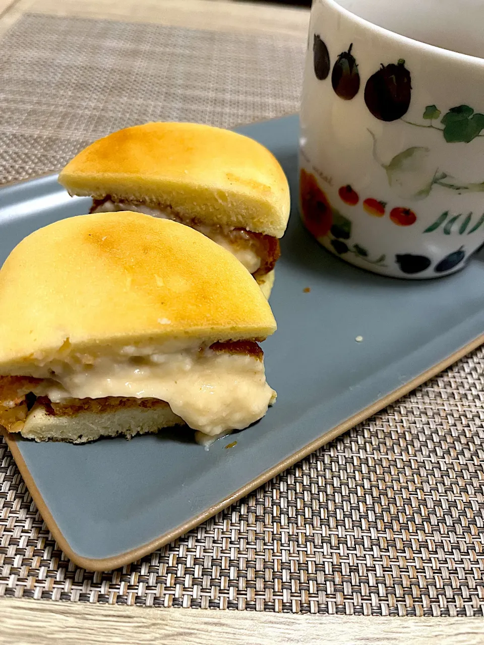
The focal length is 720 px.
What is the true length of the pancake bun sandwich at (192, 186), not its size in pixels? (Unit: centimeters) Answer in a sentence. In the real world, the longest dimension of the pancake bun sandwich at (192, 186) is about 8.8 centimetres.
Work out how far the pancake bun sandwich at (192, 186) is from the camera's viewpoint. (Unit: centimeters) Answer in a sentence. The camera sees the pancake bun sandwich at (192, 186) at a depth of 28.7 centimetres.
